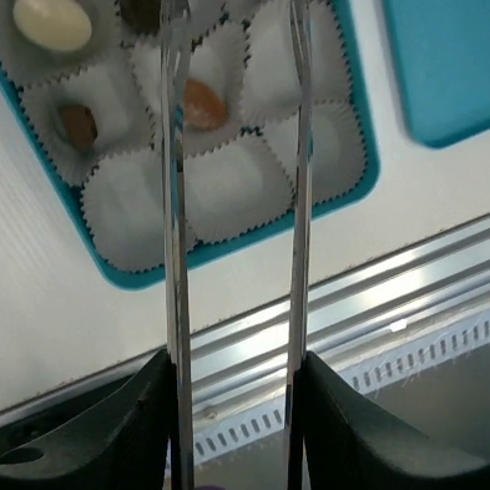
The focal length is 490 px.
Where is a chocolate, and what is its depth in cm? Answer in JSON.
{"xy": [77, 121], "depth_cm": 28.4}
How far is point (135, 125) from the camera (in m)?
0.29
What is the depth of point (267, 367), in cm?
42.0
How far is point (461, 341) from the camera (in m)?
0.45
